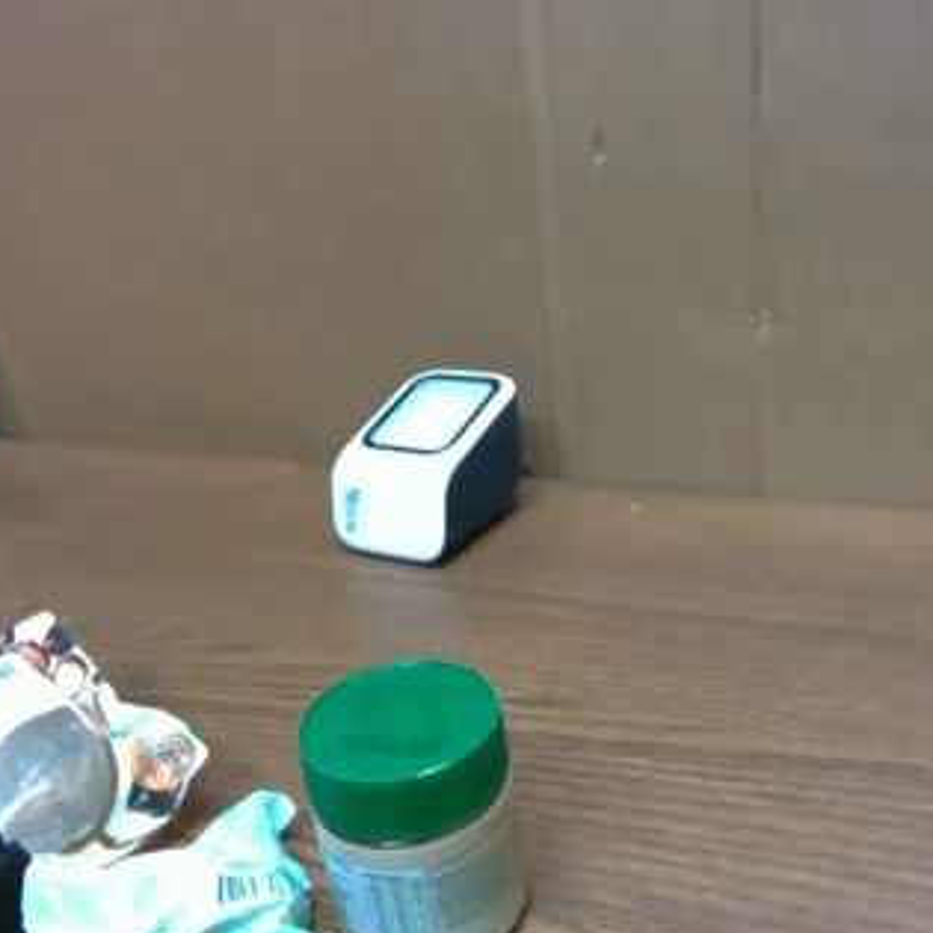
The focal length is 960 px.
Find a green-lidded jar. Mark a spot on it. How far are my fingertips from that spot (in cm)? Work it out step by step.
Where the fingertips would meet: pixel (525, 882), depth ≈ 9.5 cm
Green-lidded jar: pixel (401, 730), depth ≈ 30.3 cm
Ahead = object depth - fingertip depth = 30.3 - 9.5 = 20.8 cm
Right of the fingertips ≈ -4.0 cm
Down from the fingertips ≈ 2.9 cm
Distance = √(ahead² + right² + down²) = √(20.8² + (-4.0)² + 2.9²) = 21.4 cm
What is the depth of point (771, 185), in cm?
56.6
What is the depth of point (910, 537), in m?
0.566
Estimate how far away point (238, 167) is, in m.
0.734
